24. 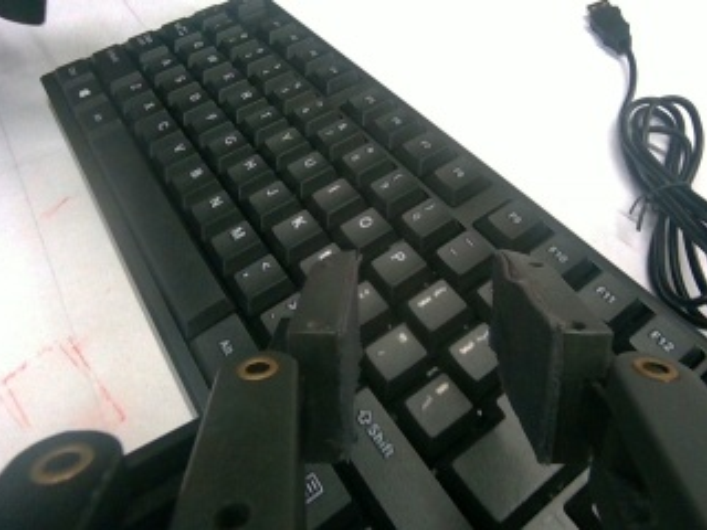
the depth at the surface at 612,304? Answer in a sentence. It's 13.4 cm away.
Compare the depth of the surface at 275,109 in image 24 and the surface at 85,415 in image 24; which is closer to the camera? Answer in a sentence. The surface at 85,415 in image 24 is the nearer one.
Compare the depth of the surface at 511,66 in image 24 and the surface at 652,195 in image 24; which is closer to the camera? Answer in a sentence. It's the surface at 652,195 in image 24.
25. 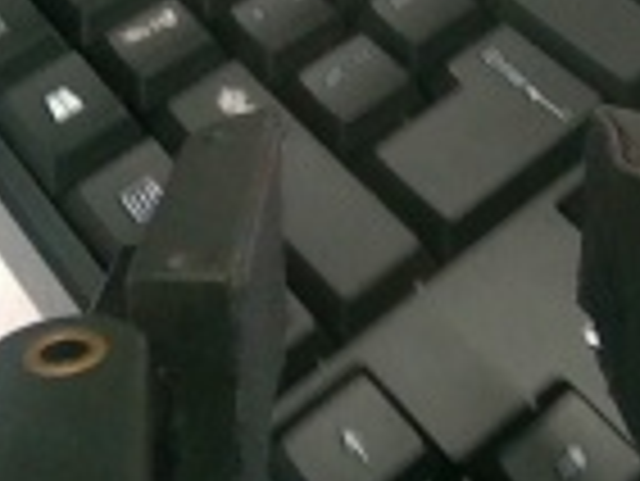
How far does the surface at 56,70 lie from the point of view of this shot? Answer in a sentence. The surface at 56,70 sits about 16.1 cm away.
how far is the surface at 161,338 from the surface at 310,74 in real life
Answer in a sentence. It comes to 8.9 cm.
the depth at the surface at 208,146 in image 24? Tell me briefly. 19.8 cm from the camera.
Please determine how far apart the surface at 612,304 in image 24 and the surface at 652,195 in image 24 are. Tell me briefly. 6.8 cm
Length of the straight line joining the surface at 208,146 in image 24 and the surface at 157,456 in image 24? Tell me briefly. 15.5 cm or so.
